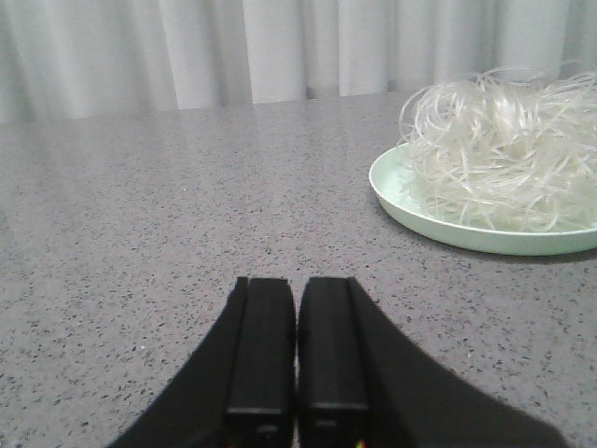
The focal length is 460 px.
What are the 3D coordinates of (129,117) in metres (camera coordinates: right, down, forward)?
(-0.251, -0.127, 0.679)

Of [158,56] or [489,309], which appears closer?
[489,309]

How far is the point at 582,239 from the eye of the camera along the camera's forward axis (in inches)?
9.86

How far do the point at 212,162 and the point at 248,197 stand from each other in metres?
0.105

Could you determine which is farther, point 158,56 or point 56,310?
point 158,56

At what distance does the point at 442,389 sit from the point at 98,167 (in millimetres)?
478

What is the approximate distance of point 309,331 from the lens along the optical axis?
0.093 metres

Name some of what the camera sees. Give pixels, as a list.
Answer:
- plate (410, 202)

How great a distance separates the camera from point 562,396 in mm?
178

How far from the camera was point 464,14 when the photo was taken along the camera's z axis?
0.640m

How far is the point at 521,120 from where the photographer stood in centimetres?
29.7

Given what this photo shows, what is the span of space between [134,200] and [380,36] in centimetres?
43.3

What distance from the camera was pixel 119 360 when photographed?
0.718ft

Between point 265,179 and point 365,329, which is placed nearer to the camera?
point 365,329

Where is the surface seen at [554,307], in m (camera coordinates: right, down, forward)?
(0.124, 0.051, 0.225)

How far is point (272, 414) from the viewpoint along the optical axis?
0.071 meters

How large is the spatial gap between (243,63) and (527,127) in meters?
0.487

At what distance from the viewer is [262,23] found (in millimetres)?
643
